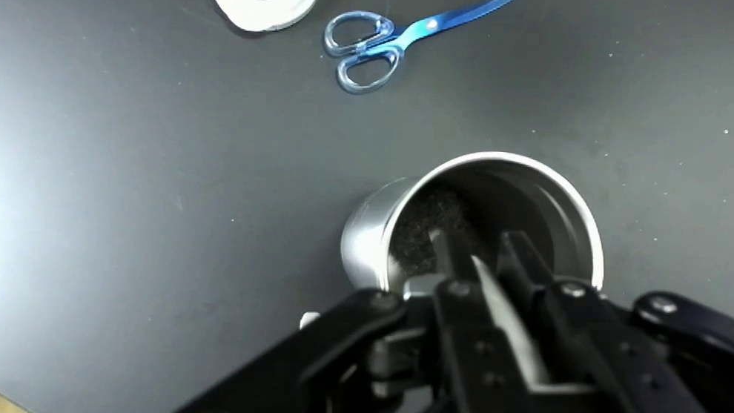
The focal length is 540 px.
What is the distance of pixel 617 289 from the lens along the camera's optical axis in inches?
17.44

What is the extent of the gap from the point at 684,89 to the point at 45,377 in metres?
0.56

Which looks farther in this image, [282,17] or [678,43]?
[678,43]

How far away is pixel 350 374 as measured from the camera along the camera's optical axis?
108mm

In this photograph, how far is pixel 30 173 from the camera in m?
0.41

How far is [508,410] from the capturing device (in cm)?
7.9

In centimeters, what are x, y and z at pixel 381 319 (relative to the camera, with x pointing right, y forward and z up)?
(0.3, 11.4, -2.4)

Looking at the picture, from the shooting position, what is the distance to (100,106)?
41.7cm

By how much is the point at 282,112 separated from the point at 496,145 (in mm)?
174

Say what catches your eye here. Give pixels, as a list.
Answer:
- brush [430,224]

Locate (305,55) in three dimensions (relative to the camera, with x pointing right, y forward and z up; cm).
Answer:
(-4.8, 43.2, 11.9)

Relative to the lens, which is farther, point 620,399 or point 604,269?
point 604,269

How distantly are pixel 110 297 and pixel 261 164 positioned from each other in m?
0.15

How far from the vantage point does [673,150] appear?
1.485ft

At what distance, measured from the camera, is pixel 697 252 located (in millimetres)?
450

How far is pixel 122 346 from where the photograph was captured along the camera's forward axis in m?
0.41

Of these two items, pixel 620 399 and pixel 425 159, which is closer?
pixel 620 399

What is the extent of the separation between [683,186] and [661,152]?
0.113 feet
